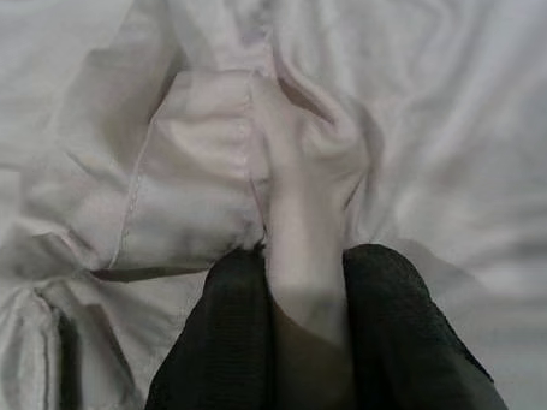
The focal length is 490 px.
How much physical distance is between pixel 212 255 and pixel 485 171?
0.194ft

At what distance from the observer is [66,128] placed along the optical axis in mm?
99

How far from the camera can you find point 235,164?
0.306 feet

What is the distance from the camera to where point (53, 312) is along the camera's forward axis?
0.078 metres

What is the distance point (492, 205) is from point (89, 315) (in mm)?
82

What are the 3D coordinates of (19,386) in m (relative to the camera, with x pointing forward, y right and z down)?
(0.071, -0.038, 0.027)

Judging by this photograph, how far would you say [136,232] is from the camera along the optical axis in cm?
9.0

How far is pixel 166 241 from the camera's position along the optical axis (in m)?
0.091

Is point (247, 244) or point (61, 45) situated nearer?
point (247, 244)

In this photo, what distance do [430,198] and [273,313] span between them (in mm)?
50

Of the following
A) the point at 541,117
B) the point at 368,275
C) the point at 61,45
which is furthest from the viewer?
the point at 61,45

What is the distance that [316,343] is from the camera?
0.222ft

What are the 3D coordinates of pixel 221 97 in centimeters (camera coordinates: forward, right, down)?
(10.2, -1.1, -2.2)

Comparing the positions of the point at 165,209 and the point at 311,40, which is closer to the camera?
the point at 165,209

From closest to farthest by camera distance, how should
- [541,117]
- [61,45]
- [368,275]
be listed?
[368,275] < [541,117] < [61,45]

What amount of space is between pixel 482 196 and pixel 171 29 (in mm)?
80

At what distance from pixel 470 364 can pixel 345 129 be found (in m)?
0.054

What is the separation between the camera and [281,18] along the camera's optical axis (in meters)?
0.116

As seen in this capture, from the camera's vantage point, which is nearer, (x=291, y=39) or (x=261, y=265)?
(x=261, y=265)

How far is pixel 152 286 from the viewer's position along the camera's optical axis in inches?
3.61

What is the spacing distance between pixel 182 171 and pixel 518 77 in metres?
0.075

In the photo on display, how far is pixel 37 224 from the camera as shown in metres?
0.097

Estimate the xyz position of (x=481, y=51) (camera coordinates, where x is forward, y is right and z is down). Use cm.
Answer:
(10.3, 4.3, -3.2)
